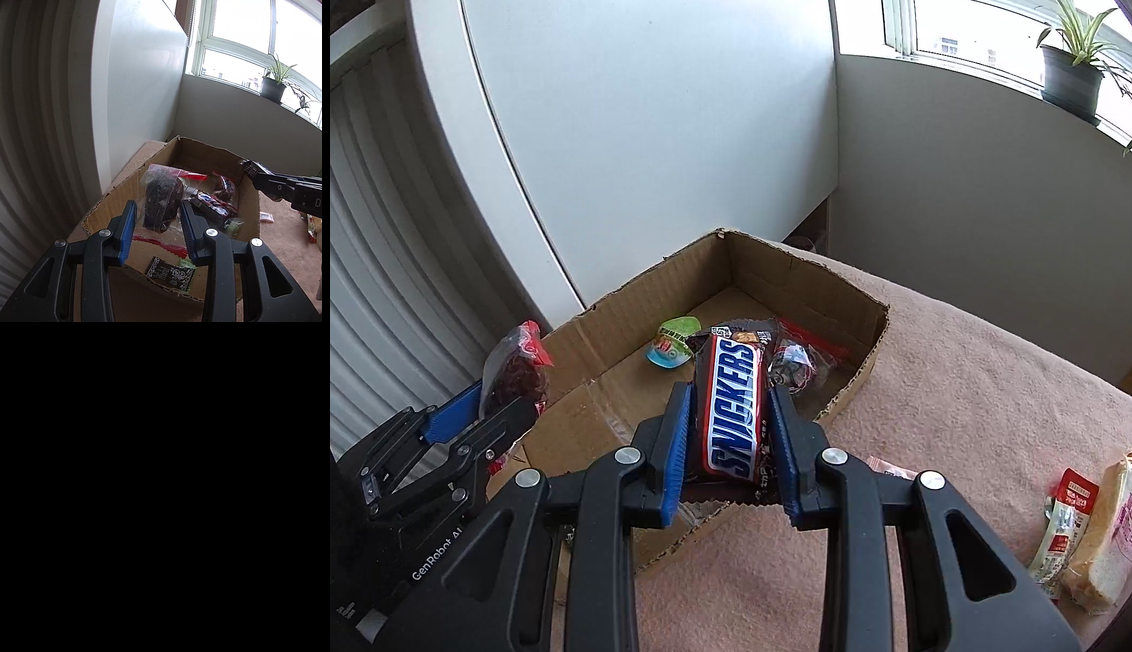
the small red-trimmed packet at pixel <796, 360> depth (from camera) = 0.206 m
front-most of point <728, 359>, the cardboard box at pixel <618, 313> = point <728, 359>
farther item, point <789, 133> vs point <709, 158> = point <789, 133>
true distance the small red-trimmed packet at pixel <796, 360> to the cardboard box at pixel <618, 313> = 0.137 m
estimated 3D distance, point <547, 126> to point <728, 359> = 0.230 m
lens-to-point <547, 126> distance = 0.194 m
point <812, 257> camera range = 0.322 m
